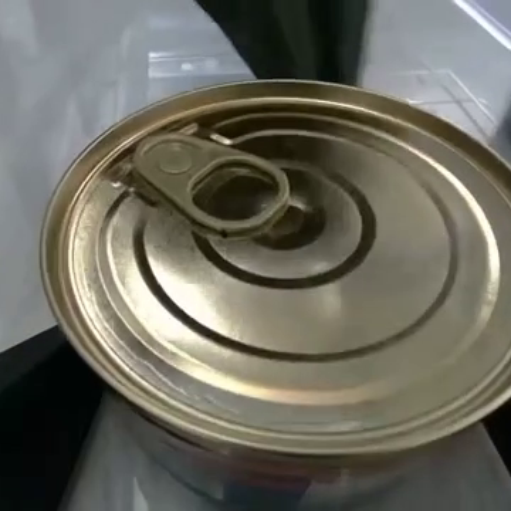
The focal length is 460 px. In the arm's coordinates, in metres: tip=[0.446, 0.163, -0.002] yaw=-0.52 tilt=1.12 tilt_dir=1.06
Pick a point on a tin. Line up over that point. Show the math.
Tin: pixel (305, 277)
Where the gripper would land: (293, 333)
Offset right in the image ≈ -0.001 m
Offset up in the image ≈ -0.010 m (as if seen from straight overhead; perspective puts the point's pixel above the landing spot)
Image right, in the arm's axes = (cos(yaw), sin(yaw)) = (cos(-0.52), sin(-0.52)) = (0.868, -0.497)
Image up, in the arm's axes = (-sin(yaw), cos(yaw)) = (0.497, 0.868)
Move = offset right · image right + offset up · image up = -0.001 · (0.868, -0.497) + (-0.010) · (0.497, 0.868) = (-0.006, -0.008) m
Goal = tip + move = (0.446, 0.163) + (-0.006, -0.008) = (0.440, 0.155) m
Length of the move = √((-0.006)² + (-0.008)²) = 0.010 m
Lined up before moving (within 0.02 m)? 0.010 < 0.02, so yes
